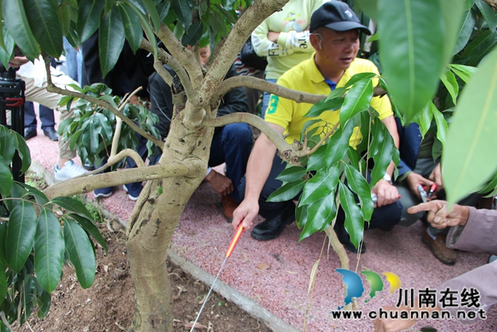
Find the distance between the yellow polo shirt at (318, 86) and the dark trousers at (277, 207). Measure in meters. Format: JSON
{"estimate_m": 0.55}
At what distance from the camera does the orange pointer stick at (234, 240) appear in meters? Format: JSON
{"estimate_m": 1.49}
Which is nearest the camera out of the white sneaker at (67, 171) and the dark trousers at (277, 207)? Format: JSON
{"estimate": "dark trousers"}
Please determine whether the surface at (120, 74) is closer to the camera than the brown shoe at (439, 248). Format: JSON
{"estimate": false}
